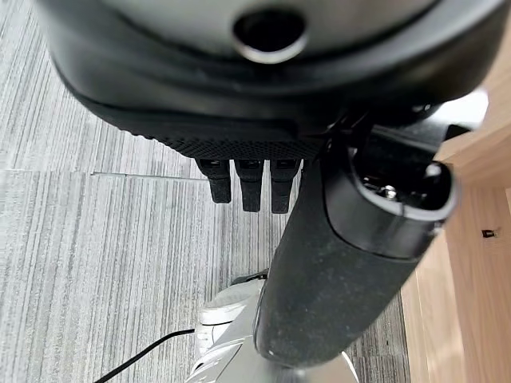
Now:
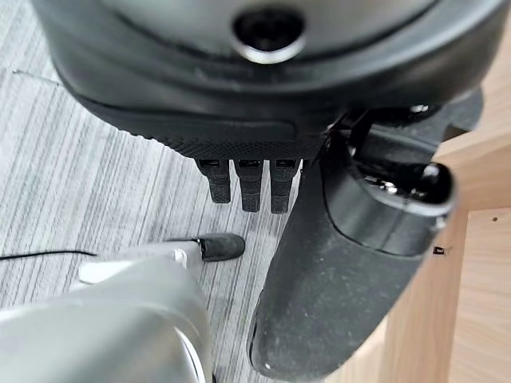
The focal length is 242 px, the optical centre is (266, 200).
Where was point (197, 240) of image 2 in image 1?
[261, 276]
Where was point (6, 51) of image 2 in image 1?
[81, 159]
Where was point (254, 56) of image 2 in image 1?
moved
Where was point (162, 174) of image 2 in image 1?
[218, 225]
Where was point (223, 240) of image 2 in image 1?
hidden
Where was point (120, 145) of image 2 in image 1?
[182, 210]
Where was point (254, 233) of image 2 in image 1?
hidden
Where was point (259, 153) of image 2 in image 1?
on the gripper
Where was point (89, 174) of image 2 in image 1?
[163, 239]
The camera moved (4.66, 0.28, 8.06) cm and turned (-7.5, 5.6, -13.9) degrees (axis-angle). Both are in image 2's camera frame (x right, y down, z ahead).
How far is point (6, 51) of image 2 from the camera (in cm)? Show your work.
In image 1: (81, 159)
Lens distortion: too large to triangulate
Depth ≈ 51.1 cm
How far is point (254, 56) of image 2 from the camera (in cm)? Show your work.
In image 1: it moved, so can't triangulate
Depth ≈ 4.7 cm
